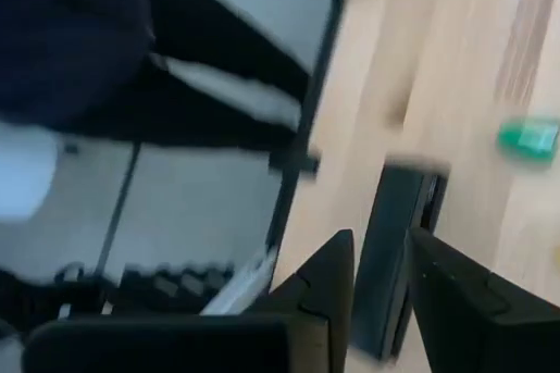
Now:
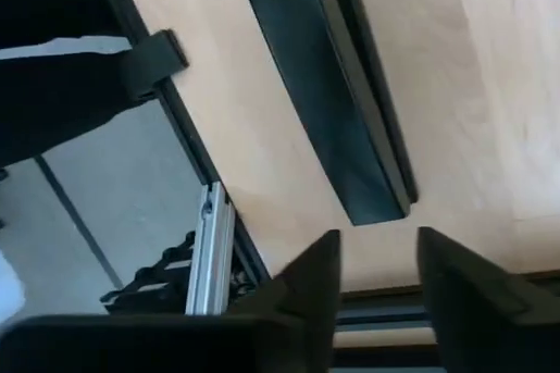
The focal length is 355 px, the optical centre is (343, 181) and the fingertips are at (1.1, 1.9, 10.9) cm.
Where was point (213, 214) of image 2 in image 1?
[258, 271]
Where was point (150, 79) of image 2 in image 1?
[287, 165]
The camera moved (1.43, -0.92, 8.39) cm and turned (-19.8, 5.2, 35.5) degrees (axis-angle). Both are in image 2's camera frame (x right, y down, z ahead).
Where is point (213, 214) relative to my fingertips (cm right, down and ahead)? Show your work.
Match in image 1: (258, 271)
Lens distortion: small
With the camera's turn undone = (258, 271) rotated by (19.8, -5.2, -35.5) degrees = (260, 196)
Disparity in x = 260 - 213 = 47 px
Pixels from centre = 260 - 343 = -83 px
Depth = (focal length · move right - pixels from centre · move ahead) / disparity = (355 · 1.43 - (-83) · 8.39) / 47 = (507.65 - (-696.37)) / 47 = 1204.02 / 47 = 25.6 cm
Right of the camera = (x - centre x) · depth / focal length = (213 - 343) · 25.6 / 355 = -9.4 cm
Down from the camera = (y - centre y) · depth / focal length = (214 - 181) · 25.6 / 355 = 2.4 cm
From the fingertips = (right, down, depth) - fingertips = (-9.4, 2.4, 25.6) - (1.1, 1.9, 10.9) = (-10.5, 0.5, 14.7) cm
Between the fingers? no
